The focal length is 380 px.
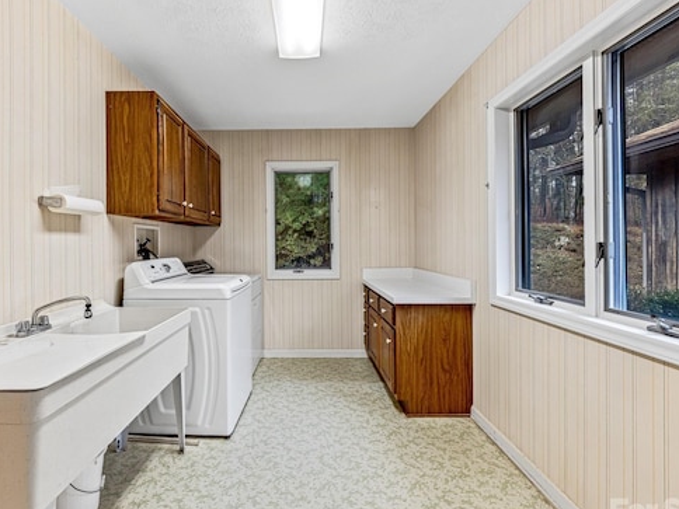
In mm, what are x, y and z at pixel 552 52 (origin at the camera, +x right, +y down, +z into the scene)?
(962, -930, 1812)

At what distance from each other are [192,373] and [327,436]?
94cm

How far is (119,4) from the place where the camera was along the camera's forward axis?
180 cm

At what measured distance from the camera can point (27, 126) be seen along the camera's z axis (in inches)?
61.1

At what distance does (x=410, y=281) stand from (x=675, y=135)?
2738 mm

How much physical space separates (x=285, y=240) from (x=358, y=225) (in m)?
0.82

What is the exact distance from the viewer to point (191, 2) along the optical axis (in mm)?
1807

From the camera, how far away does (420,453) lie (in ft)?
7.53

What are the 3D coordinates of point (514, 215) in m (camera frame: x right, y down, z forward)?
(1.04, -0.24, 2.41)

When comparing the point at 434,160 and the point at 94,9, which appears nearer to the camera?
the point at 94,9

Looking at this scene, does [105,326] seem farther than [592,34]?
Yes

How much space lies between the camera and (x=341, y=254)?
13.6 feet

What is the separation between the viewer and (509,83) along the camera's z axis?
220cm

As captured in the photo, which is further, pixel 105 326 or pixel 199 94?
pixel 199 94

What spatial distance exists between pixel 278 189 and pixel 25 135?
8.94ft

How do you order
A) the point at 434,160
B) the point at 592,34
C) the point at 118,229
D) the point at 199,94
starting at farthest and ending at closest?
the point at 434,160
the point at 199,94
the point at 118,229
the point at 592,34

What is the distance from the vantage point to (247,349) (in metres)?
2.92

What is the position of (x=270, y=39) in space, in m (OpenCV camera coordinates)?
(-0.43, -1.29, 2.21)

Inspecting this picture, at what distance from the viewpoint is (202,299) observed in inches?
94.1

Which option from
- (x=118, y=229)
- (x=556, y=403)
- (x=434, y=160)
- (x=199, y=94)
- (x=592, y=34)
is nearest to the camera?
(x=592, y=34)

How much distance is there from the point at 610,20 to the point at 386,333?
7.45 feet

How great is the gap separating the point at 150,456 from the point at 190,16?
248 cm

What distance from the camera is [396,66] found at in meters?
2.64
